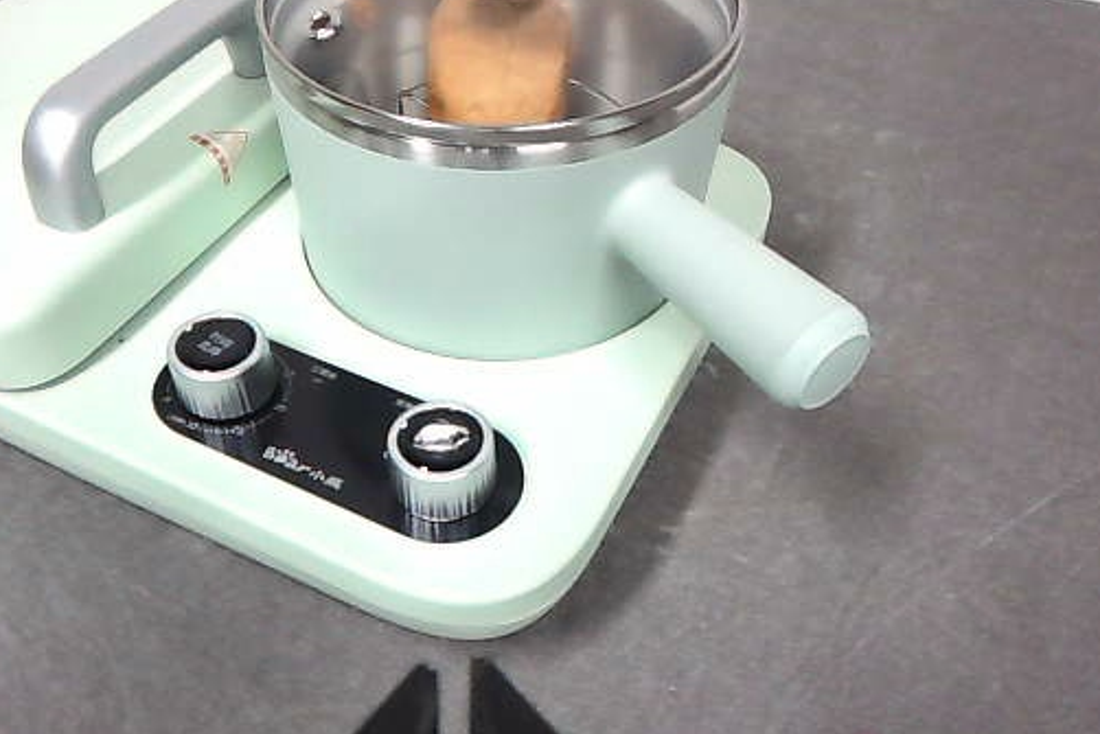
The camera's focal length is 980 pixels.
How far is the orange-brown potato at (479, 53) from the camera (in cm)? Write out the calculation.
Real size: about 4.8 cm
Endpoints: (428, 53), (570, 53)
Apparent size = 570 - 428 = 142 px
Distance = focal length * real size / apparent size = 980 * 4.8 / 142 = 33.1 cm
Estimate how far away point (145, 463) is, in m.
0.324
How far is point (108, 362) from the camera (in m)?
0.351
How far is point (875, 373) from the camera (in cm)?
41.5
